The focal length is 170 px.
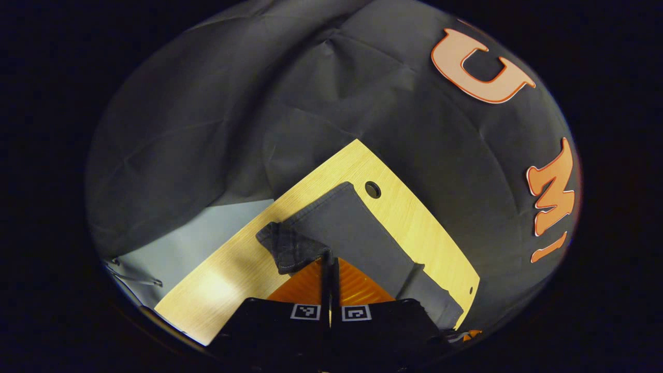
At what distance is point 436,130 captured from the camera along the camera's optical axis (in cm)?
40.1

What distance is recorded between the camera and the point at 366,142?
0.597 meters

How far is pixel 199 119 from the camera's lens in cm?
33.3

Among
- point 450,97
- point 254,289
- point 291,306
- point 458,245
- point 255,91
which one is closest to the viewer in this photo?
point 291,306

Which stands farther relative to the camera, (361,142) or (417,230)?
(361,142)

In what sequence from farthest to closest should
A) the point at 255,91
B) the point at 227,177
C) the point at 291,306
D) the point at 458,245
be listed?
the point at 227,177
the point at 458,245
the point at 255,91
the point at 291,306

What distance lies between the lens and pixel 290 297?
7.5 cm

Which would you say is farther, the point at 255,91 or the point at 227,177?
the point at 227,177

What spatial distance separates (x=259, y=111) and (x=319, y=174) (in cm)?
40.2

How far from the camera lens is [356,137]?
2.018 feet

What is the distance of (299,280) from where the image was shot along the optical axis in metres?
0.096

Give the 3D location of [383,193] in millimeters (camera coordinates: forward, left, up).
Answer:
(462, -151, -13)

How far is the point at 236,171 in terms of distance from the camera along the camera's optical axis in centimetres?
72.1

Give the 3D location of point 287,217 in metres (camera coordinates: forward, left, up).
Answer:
(0.287, 0.078, -0.057)

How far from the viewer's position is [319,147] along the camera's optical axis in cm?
70.6

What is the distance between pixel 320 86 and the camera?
495 millimetres

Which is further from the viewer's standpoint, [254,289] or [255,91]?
[255,91]

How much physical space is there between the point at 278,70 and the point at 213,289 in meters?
0.644

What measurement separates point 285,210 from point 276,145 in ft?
1.667

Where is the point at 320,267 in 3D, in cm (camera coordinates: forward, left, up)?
(11.7, 0.8, -6.9)

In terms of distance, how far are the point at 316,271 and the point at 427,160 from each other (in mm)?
517

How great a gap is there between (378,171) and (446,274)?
52.3 centimetres

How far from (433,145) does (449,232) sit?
1.360 feet
